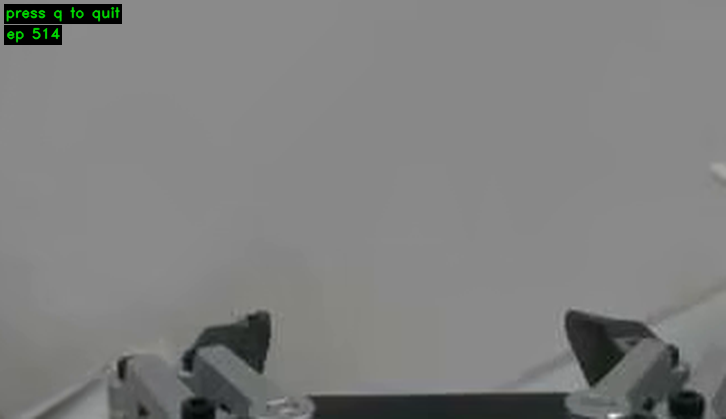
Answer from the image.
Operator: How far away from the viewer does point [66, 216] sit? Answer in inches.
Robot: 28.7
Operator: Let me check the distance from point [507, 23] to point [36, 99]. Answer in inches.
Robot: 17.7
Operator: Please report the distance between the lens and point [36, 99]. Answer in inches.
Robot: 27.8
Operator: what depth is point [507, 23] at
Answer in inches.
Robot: 25.0
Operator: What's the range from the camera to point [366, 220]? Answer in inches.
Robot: 27.3
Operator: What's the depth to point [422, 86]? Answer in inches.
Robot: 25.9
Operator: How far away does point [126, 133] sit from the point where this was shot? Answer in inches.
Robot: 27.6
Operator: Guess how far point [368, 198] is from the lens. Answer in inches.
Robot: 27.1
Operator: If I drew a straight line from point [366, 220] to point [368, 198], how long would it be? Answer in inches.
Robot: 0.9
